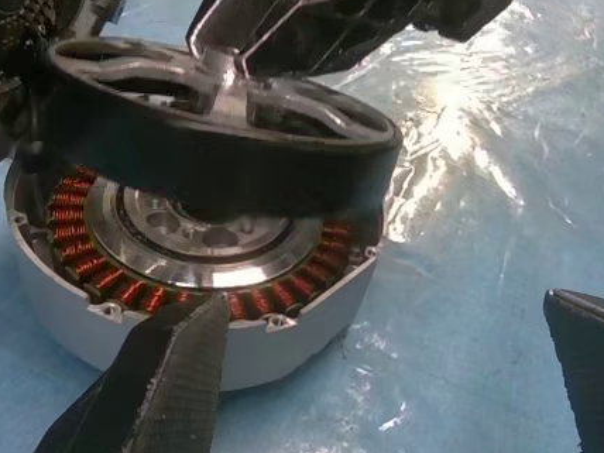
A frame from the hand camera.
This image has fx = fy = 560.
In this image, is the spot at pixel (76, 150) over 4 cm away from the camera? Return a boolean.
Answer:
True
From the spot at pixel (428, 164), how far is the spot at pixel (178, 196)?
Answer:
~15.0 cm.
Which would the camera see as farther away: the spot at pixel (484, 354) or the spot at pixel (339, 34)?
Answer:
The spot at pixel (484, 354).
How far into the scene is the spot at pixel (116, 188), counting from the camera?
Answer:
~13.3 cm.
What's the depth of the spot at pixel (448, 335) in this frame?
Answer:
~15.6 cm.
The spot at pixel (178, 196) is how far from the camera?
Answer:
~9.3 cm.
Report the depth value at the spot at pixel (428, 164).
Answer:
~22.3 cm.
